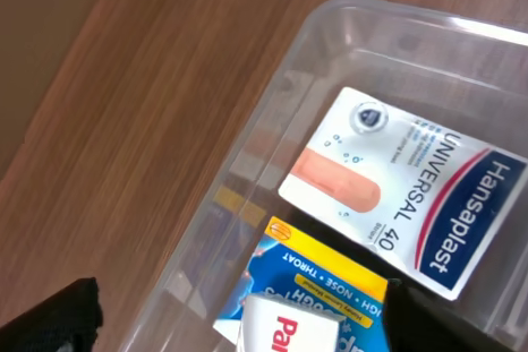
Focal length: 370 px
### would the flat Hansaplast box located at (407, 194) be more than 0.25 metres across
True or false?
False.

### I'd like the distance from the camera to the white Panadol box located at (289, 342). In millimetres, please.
Roughly 184 millimetres.

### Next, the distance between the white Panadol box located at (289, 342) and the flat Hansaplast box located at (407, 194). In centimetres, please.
Just about 9.8 centimetres.

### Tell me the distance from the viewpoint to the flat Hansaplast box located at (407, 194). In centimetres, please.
Close to 19.4 centimetres.

